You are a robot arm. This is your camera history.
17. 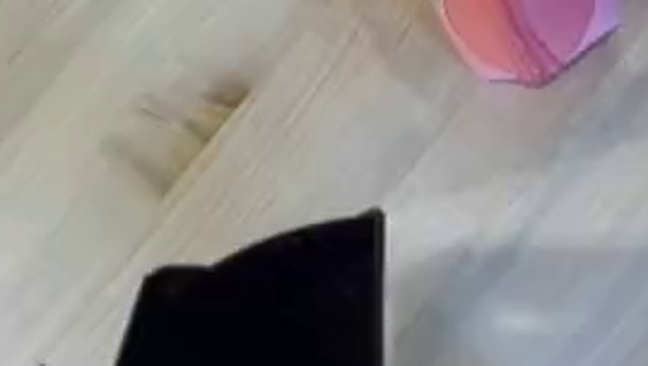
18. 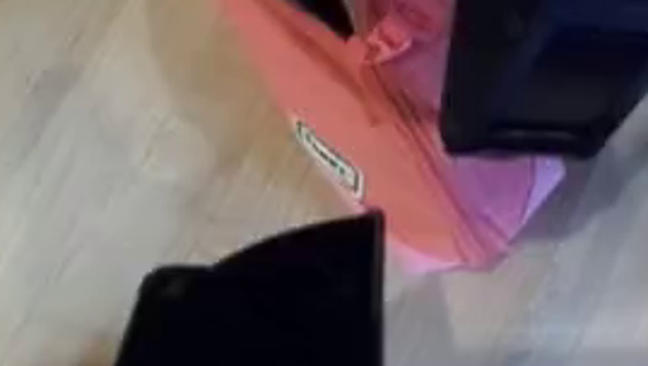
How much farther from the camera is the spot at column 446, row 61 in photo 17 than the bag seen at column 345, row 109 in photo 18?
13.8 centimeters
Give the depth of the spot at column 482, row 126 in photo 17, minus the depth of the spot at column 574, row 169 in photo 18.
7.4 centimeters
